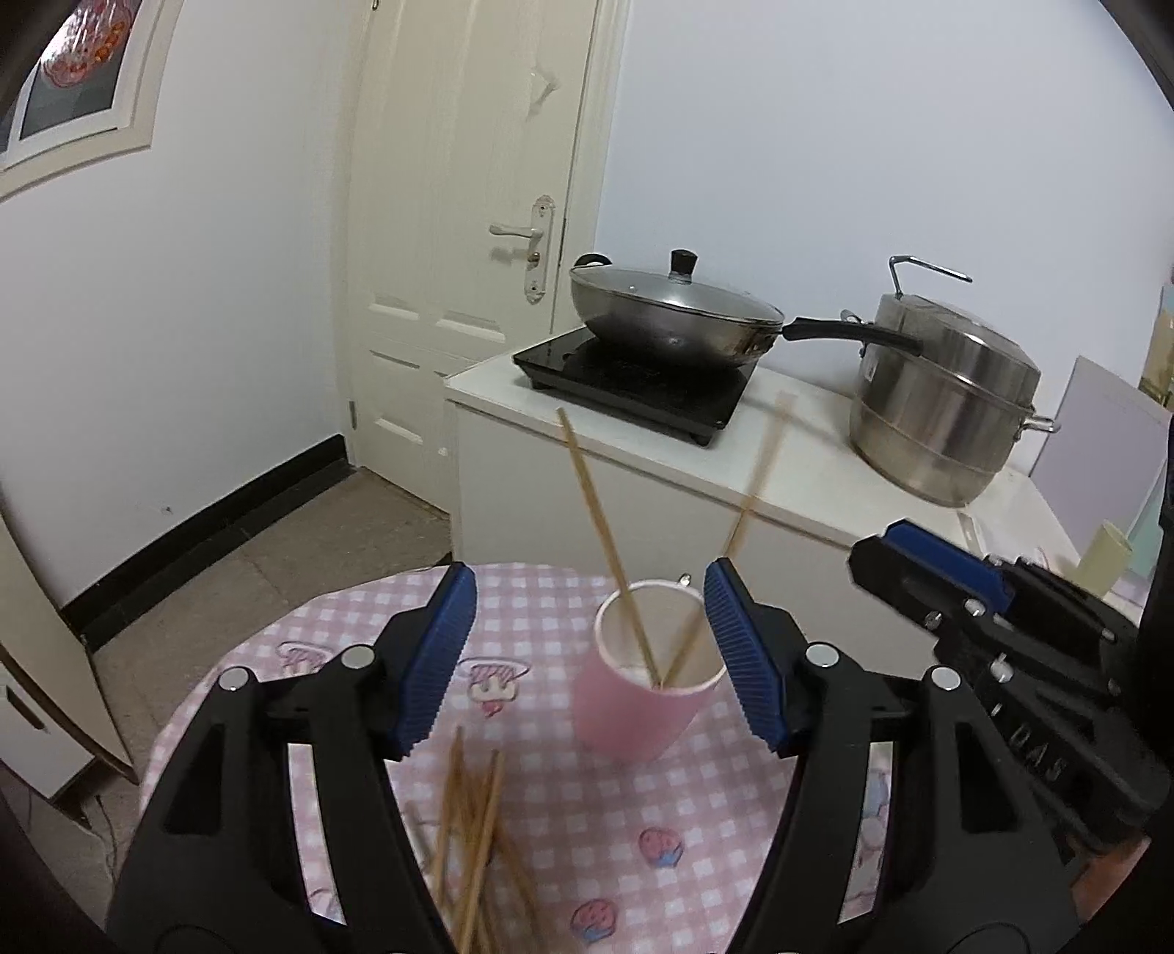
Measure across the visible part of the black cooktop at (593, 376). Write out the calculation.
Real size ≈ 28.4 cm
Edges: (512, 359), (736, 406)
Apparent size = √((736 - 512)² + (406 - 359)²) = 229 px
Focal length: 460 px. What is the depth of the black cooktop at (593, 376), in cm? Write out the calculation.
Depth = focal length · real size / apparent size = 460 · 28.4 / 229 = 57.0 cm
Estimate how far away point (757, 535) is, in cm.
45.8
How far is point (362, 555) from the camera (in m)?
1.264
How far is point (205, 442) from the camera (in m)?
1.076
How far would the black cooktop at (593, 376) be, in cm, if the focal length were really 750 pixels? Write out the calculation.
Depth = focal length · real size / apparent size = 750 · 28.4 / 229 = 93.0 cm
